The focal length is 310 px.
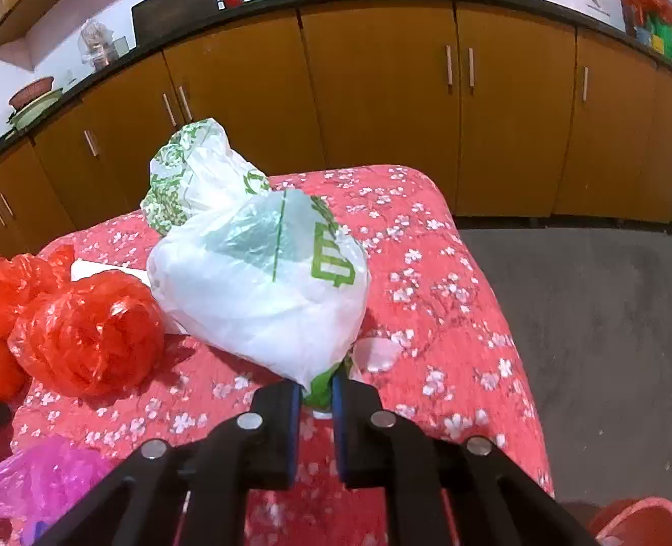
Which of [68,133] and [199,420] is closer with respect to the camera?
[199,420]

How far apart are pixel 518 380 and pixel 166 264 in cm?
16.3

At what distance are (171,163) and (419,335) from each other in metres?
0.167

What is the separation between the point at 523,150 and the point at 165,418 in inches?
39.23

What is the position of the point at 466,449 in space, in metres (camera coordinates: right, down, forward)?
(0.034, 0.044, 0.066)

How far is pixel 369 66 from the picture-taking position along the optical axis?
649mm

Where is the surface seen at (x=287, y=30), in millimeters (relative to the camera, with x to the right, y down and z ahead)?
(-106, -594, 586)

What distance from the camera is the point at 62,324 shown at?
0.364ft

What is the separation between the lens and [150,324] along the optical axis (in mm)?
142

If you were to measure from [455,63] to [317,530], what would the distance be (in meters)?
0.874

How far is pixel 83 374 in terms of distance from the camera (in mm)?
117

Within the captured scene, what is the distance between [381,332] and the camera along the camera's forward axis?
160mm

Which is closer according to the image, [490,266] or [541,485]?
[541,485]

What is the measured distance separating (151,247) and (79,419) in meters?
0.169

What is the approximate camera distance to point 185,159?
0.501 ft

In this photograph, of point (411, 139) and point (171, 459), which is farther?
point (411, 139)

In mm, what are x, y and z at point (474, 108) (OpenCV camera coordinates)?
(376, -440, 693)

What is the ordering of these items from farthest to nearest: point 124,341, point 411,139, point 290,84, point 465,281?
point 411,139 → point 290,84 → point 465,281 → point 124,341

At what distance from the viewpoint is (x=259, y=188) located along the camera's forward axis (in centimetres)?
14.6

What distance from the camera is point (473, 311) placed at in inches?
6.32

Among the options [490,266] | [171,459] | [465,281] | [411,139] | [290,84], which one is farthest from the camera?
[490,266]

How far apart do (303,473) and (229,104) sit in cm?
86.6

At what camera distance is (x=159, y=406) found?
0.139 m
